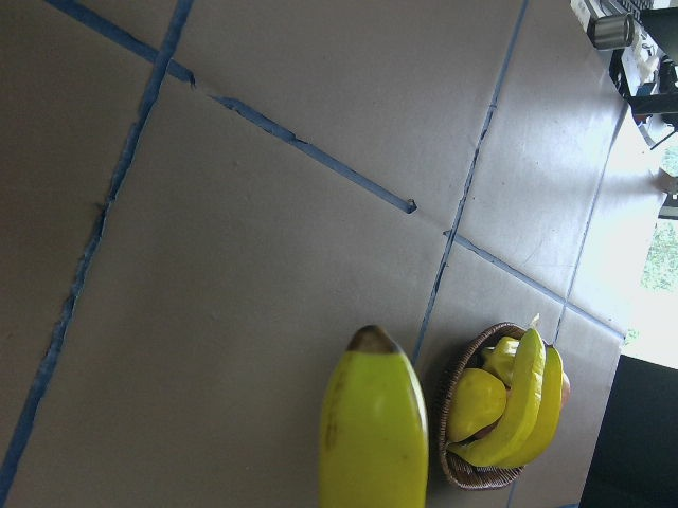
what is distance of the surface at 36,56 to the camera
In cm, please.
29.1
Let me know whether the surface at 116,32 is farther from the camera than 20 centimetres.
yes
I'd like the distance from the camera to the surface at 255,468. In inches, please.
17.9
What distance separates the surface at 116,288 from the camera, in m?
0.344
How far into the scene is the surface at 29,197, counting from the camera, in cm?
30.0
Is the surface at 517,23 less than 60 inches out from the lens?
yes
